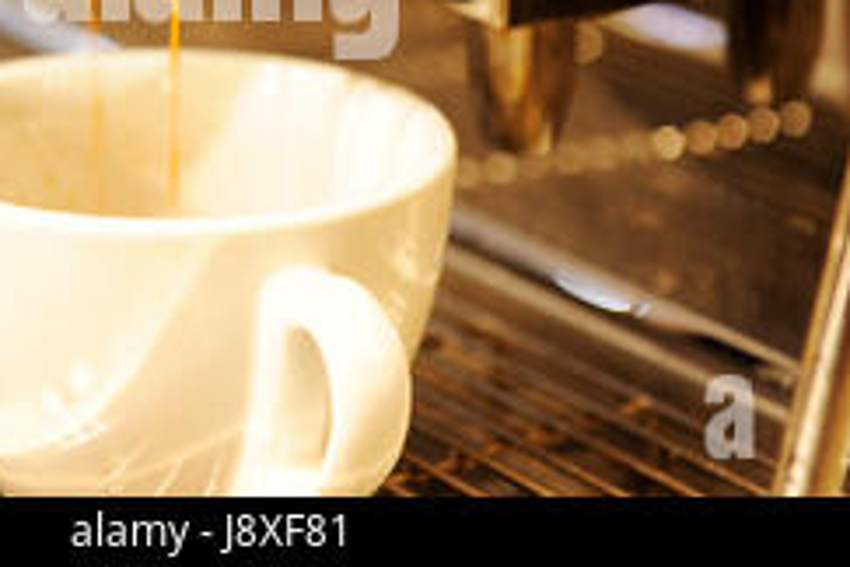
### Quick check: width of the cup handle located at (344, 386)?
0.023 m

